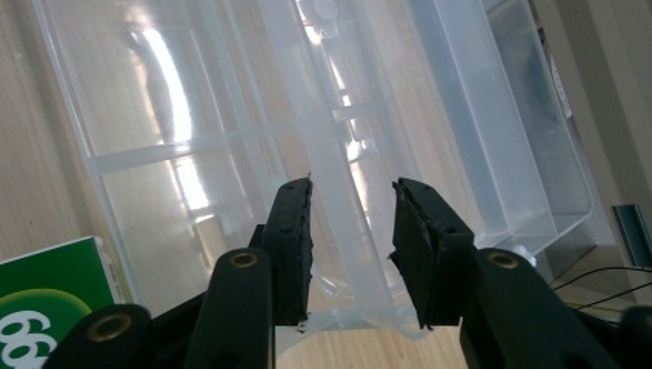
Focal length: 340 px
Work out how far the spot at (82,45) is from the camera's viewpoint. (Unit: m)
0.252 m

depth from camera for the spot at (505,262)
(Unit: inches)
2.7 in

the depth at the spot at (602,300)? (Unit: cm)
117.9 cm

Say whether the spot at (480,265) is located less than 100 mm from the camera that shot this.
yes

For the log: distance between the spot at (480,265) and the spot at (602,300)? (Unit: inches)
59.7 in

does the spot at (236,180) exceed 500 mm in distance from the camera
no

